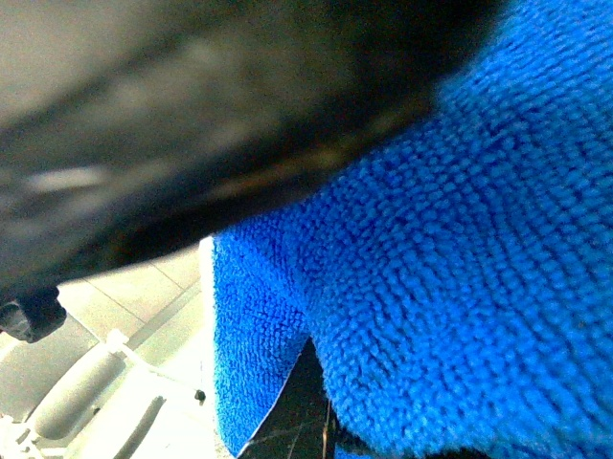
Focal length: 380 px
Input: How far is it from the towel at [431, 288] over to the spot at [502, 95]? (Unit: cm) Round it. Say it as you would aloud.
Output: Four centimetres.
Input: which of the towel at [431, 288] and the spot at [288, 309] does the camera see from farther away
Output: The spot at [288, 309].
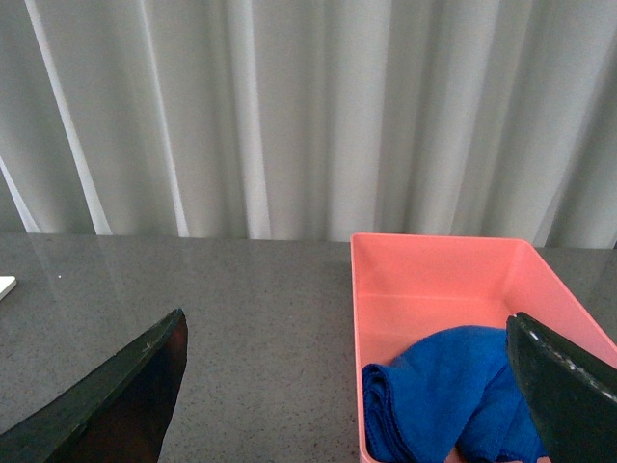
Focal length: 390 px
Input: How far is it from the spot at [24, 266] over to the bunched blue towel at [443, 399]? (Unit: cm) Round it. Say it as you would aloud.
Output: Seventy centimetres.
Input: which of the bin at [434, 265] and the bunched blue towel at [443, 399] does the camera see from farther away
Output: The bin.
